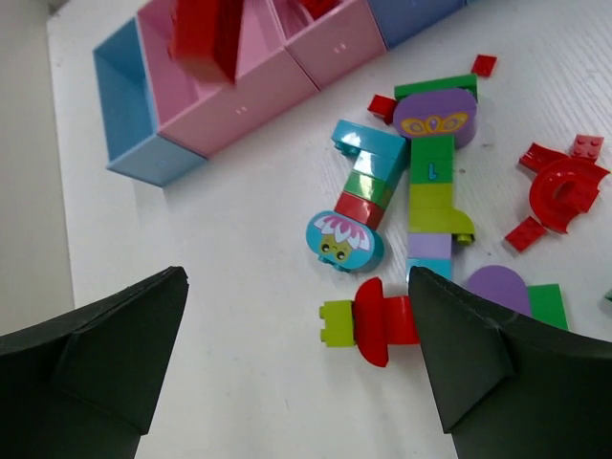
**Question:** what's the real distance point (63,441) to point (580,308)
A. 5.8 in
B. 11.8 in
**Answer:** B.

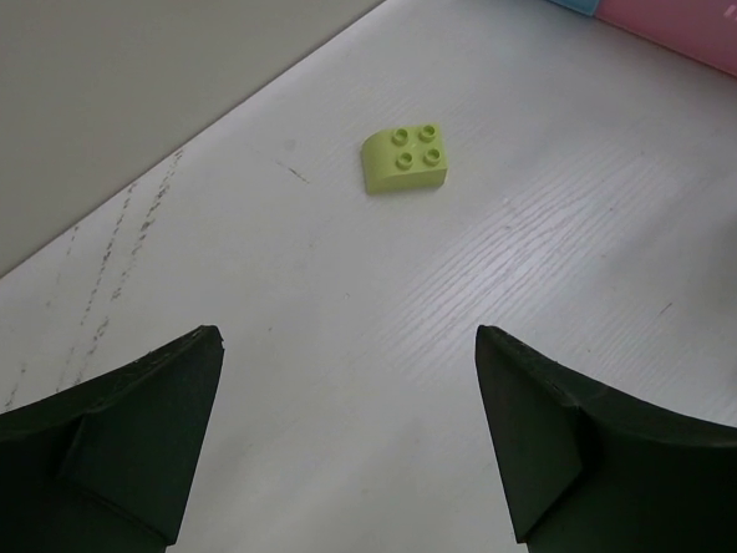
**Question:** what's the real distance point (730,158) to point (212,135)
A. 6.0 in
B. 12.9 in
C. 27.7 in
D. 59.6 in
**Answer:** B.

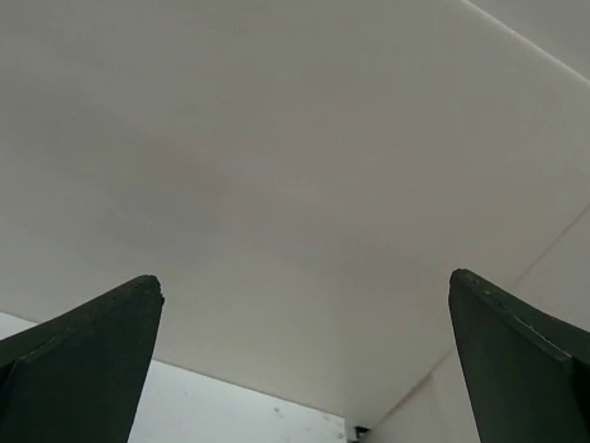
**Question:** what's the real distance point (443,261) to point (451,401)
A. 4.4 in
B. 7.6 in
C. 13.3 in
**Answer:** B.

